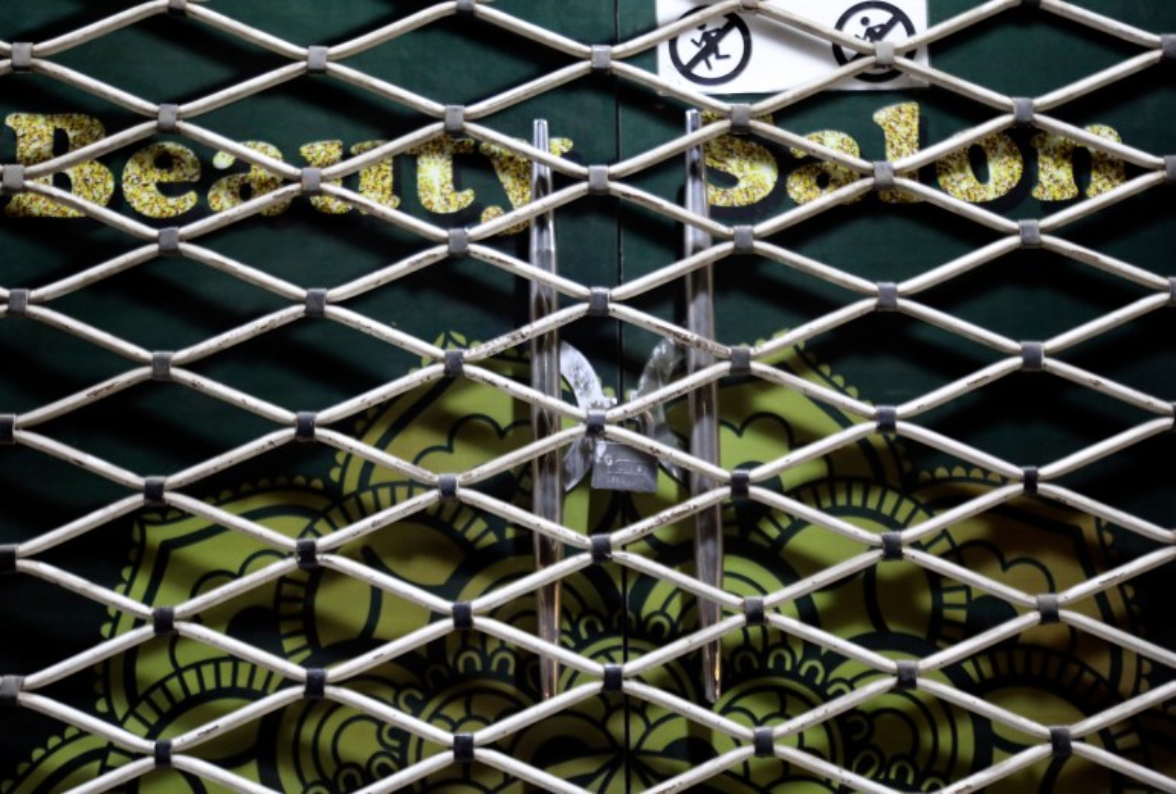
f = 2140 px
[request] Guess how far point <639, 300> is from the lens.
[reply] It's roughly 199.8 centimetres from the lens.
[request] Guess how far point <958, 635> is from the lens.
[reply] It's roughly 197.2 centimetres from the lens.
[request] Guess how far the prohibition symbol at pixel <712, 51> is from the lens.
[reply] It's roughly 201.9 centimetres from the lens.
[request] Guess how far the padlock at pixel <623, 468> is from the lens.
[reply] It's roughly 196.1 centimetres from the lens.
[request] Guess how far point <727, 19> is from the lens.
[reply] It's roughly 202.4 centimetres from the lens.
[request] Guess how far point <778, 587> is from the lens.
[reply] It's roughly 197.3 centimetres from the lens.
